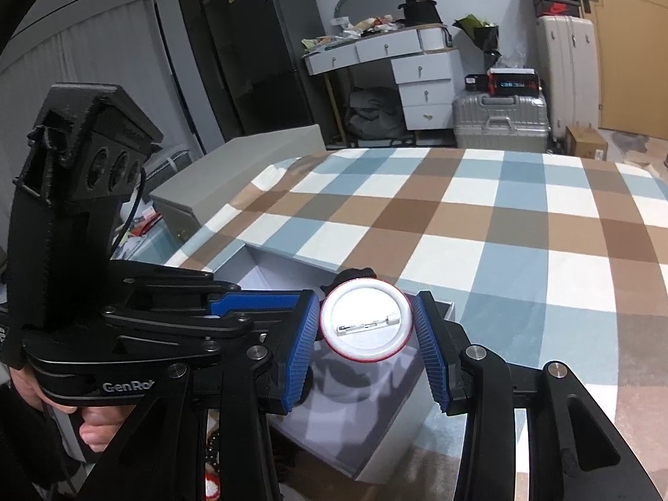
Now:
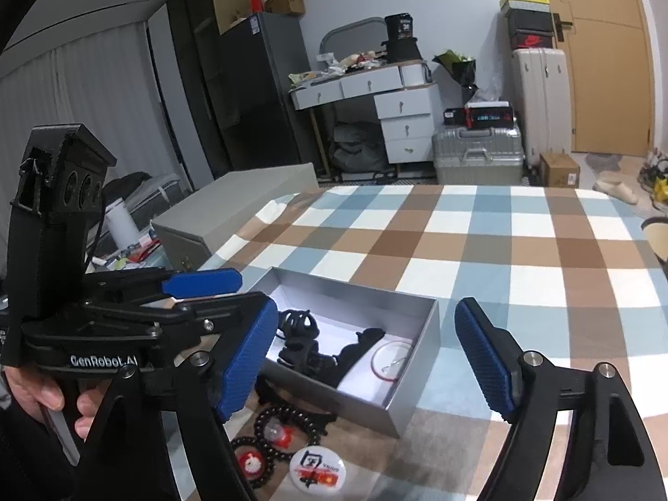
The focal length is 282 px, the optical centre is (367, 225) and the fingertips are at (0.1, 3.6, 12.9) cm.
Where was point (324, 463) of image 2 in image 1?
out of view
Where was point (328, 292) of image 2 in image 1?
[311, 280]
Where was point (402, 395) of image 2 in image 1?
[398, 430]
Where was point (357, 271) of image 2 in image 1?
[355, 249]
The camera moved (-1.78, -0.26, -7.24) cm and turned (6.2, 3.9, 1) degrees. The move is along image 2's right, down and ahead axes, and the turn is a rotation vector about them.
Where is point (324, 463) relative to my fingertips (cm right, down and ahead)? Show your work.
Match in image 1: out of view, so can't triangulate
Depth ≈ 14.5 cm
Right of the camera ≈ -3.1 cm
Down from the camera ≈ 16.9 cm
From the fingertips = (right, down, depth) - fingertips = (-3.1, 16.9, 14.5) - (0.1, 3.6, 12.9) = (-3.2, 13.3, 1.6) cm
Between the fingers? no
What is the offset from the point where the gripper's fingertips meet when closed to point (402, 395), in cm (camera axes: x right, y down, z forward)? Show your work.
Match in image 1: (398, 430)
Lens distortion: too large to triangulate
Depth ≈ 15.2 cm
Right of the camera ≈ 2.2 cm
Down from the camera ≈ 10.6 cm
From the fingertips = (right, down, depth) - fingertips = (2.2, 10.6, 15.2) - (0.1, 3.6, 12.9) = (2.1, 7.0, 2.3) cm
Between the fingers? no
